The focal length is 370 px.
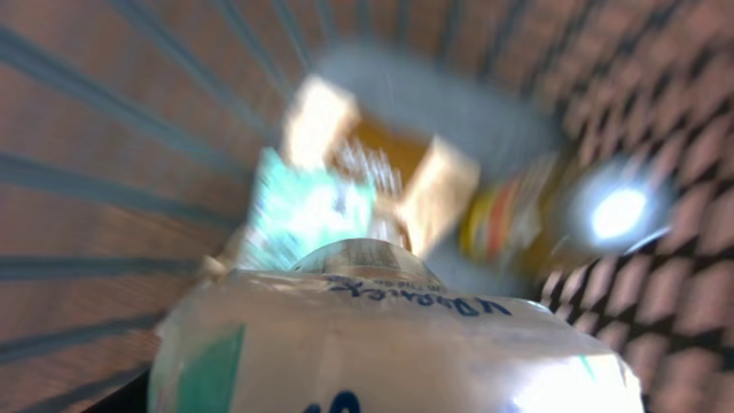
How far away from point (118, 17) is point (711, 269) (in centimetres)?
26.4

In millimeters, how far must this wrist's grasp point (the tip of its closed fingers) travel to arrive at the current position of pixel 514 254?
125

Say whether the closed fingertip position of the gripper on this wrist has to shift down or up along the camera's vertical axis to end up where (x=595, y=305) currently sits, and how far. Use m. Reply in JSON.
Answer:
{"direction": "down", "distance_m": 0.022}

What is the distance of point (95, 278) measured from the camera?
7.29 inches

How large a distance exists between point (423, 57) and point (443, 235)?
148 mm

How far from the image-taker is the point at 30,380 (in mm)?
170

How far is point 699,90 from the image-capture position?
0.19m

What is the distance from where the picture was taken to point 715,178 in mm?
167

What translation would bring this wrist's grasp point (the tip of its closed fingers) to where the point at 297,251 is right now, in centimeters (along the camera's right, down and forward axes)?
(-4.7, -0.4, 15.6)

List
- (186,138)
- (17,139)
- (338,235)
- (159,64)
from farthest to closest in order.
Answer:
(338,235) → (186,138) → (159,64) → (17,139)

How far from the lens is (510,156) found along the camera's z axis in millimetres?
312

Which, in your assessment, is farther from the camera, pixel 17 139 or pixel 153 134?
pixel 153 134

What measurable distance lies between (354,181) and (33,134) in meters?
0.19

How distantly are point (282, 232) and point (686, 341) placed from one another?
0.22 metres

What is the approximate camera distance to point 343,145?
297mm

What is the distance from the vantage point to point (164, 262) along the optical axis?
0.23 metres

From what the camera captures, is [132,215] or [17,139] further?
[132,215]

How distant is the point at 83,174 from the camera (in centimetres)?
16.0

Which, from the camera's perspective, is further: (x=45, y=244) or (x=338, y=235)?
(x=338, y=235)

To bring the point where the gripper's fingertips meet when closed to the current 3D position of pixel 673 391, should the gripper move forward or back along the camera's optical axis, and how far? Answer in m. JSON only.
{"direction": "forward", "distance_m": 0.051}

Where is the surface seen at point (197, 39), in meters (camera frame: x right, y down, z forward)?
(-0.089, -0.088, 0.193)

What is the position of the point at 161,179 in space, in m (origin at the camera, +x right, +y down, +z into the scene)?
(-0.115, -0.015, 0.205)

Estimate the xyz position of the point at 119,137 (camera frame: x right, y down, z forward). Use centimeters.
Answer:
(-11.5, -3.2, 17.1)

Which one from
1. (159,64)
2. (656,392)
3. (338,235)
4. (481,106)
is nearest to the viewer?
(656,392)

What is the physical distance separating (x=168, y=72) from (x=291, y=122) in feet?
0.43

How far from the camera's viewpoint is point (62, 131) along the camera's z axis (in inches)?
5.74

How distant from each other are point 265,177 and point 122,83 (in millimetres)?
114
